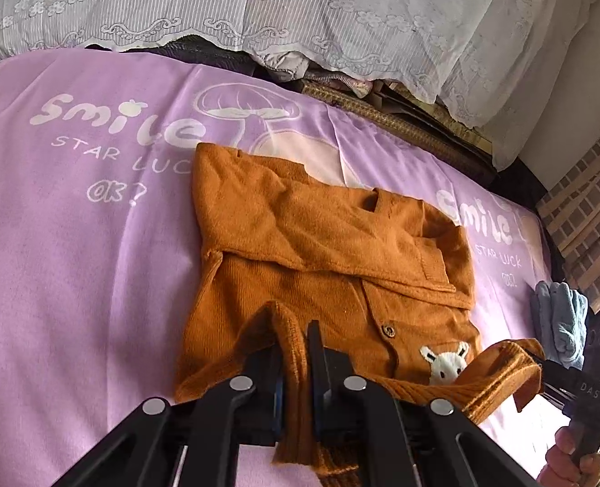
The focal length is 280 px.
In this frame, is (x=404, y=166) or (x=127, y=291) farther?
(x=404, y=166)

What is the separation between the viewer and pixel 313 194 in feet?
0.915

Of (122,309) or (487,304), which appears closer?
(122,309)

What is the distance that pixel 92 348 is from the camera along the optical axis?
0.409ft

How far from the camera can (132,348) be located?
0.452ft

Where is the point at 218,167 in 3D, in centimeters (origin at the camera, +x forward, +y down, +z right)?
(24.2, -7.0, -7.4)

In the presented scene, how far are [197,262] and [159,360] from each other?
7.7 cm

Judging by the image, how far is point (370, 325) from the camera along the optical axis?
21.2cm

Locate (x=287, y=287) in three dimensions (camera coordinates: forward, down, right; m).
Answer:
(0.208, 0.033, -0.009)

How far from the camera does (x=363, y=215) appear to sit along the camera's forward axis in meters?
0.289

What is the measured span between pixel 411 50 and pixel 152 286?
63.6cm

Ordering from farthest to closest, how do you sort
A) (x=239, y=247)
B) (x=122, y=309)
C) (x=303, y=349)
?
(x=239, y=247) → (x=122, y=309) → (x=303, y=349)

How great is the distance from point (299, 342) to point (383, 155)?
0.386 meters

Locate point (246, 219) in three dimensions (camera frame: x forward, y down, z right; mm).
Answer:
(224, -20, -43)

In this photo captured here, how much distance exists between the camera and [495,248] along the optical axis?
0.448m

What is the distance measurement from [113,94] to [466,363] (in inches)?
20.92

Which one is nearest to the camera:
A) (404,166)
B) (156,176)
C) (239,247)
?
(239,247)

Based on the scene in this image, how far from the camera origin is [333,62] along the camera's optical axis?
1.604ft

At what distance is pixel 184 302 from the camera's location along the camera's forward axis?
171 mm

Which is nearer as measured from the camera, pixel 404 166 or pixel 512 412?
pixel 512 412

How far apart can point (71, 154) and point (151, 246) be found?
148 millimetres

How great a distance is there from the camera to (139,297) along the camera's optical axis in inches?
6.26

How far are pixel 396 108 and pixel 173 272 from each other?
0.628 m
